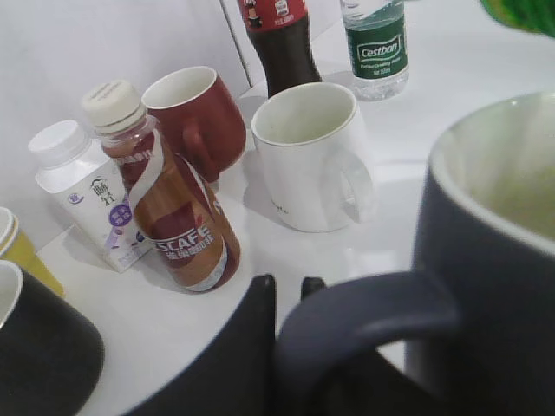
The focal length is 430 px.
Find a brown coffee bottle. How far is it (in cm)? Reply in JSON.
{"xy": [169, 217], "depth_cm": 27.7}
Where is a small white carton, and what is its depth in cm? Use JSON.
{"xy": [79, 185], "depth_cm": 31.7}
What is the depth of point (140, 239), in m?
0.365
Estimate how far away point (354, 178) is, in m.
0.293
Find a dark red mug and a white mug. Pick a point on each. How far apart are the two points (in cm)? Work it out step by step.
Dark red mug: at (195, 117), depth ≈ 39.5 cm
White mug: at (308, 156), depth ≈ 29.1 cm
Difference in the image plane ≈ 10.7 cm
Depth difference = 39.5 - 29.1 = 10.4 cm
Distance = √(difference in the image plane² + depth difference²) = √(10.7² + 10.4²) = 14.9 cm
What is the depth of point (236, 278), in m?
0.326
